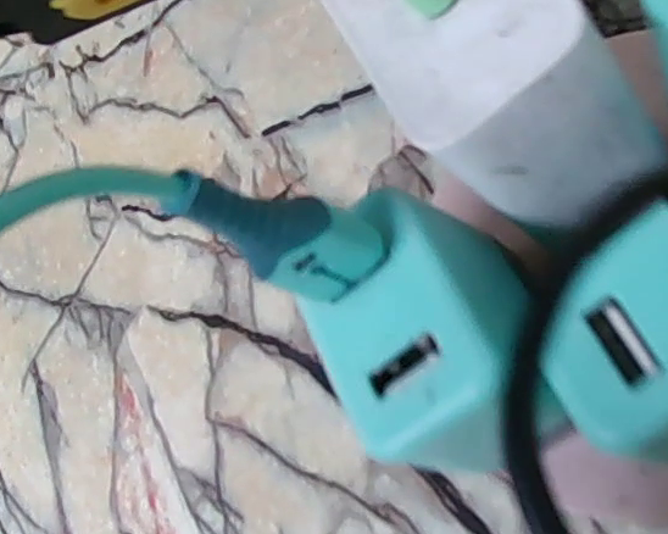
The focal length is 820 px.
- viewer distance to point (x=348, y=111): 0.24 metres
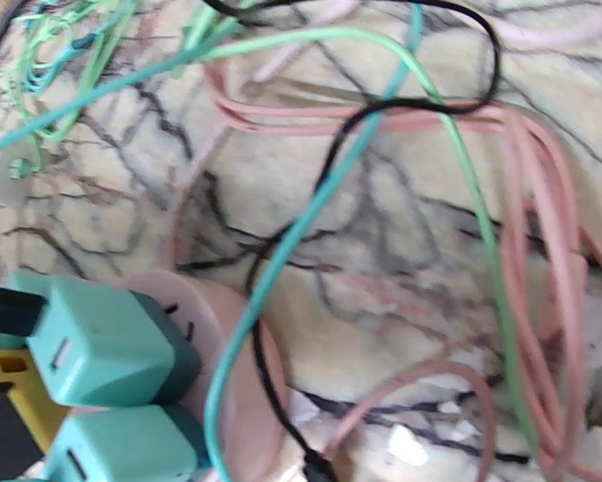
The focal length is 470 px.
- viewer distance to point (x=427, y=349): 0.14 metres
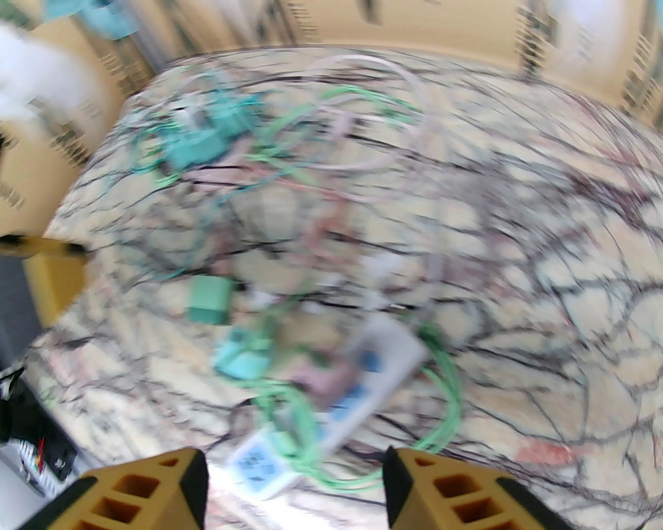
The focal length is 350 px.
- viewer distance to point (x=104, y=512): 0.05 metres
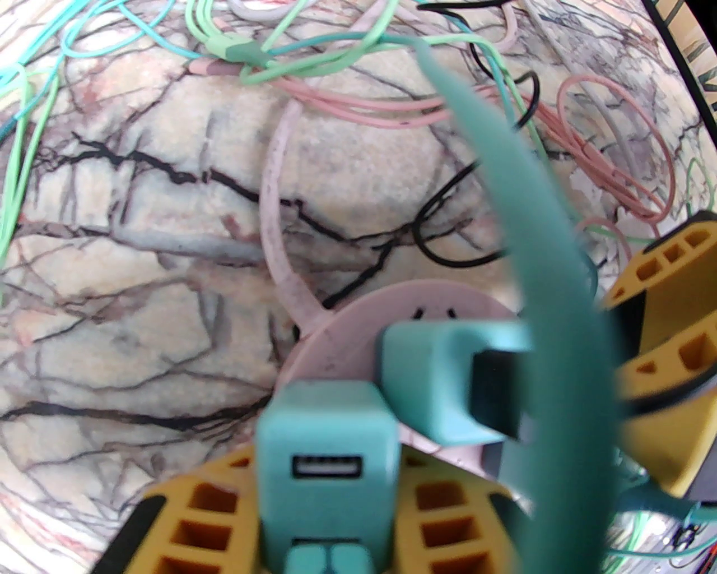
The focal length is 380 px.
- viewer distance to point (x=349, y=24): 0.16 metres
